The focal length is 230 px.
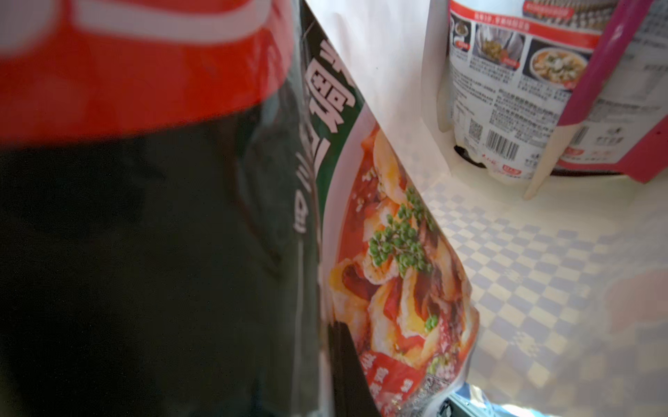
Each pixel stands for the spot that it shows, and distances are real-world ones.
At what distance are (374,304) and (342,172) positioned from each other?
50 millimetres

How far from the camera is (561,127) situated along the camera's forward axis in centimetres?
16.8

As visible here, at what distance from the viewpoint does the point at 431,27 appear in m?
0.232

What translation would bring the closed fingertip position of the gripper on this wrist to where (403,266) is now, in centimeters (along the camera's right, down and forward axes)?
(3.1, -2.6, 0.5)

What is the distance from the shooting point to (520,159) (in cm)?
20.9

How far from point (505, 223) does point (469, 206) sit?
0.124ft

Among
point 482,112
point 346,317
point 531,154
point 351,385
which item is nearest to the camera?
point 351,385

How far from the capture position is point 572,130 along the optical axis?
169 mm

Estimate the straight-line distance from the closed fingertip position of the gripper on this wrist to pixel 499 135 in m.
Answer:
0.227

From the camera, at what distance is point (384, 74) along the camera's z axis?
8.78 inches

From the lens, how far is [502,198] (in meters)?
0.248

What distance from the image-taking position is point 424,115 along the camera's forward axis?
0.916 feet

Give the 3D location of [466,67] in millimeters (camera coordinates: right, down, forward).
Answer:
(129, -120, 220)

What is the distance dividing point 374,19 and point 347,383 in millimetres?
236

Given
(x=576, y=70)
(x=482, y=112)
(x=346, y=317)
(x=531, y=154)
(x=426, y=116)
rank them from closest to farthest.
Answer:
(x=346, y=317)
(x=576, y=70)
(x=531, y=154)
(x=482, y=112)
(x=426, y=116)

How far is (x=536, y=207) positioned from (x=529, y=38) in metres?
0.142

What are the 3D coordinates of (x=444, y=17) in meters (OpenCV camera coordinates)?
(0.113, -0.170, 0.228)

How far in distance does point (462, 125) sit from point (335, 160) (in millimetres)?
235

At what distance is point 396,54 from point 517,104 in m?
0.112

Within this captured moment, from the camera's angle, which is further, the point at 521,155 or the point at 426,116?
the point at 426,116

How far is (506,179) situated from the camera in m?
0.237

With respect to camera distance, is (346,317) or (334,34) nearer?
(346,317)

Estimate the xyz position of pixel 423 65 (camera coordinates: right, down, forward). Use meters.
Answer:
(0.100, -0.138, 0.249)

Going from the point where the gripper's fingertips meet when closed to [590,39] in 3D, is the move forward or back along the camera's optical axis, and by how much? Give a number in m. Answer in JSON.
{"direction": "forward", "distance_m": 0.036}

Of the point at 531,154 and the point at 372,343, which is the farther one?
the point at 531,154

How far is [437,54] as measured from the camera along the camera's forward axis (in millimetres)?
248
